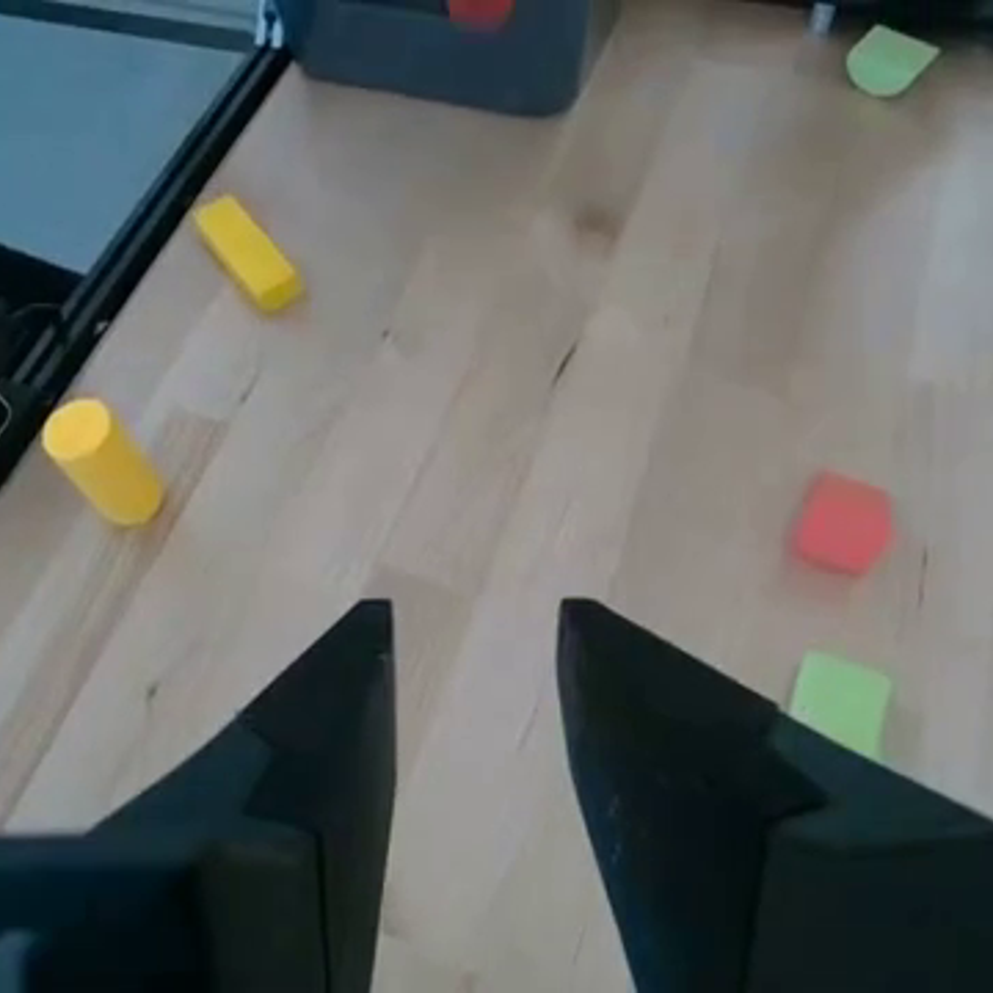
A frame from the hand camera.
**Question:** If the robot kept only the right half of the image, would the light green block seen at (842,690) still be visible?
**Answer:** yes

**Question:** Starting at the yellow block seen at (235,238) in the picture, which horizontal direction leads away from the light green block seen at (842,690), right or left?
**Answer:** left

**Question:** If you widened the canvas to add room next to the red cube seen at (842,528) on the side away from the yellow block seen at (235,238), which edge would you extend, right or left?
**Answer:** right

**Question:** To drag the red cube seen at (842,528) toward the middle of the image, which side of it do you hold, left or right?
**Answer:** left

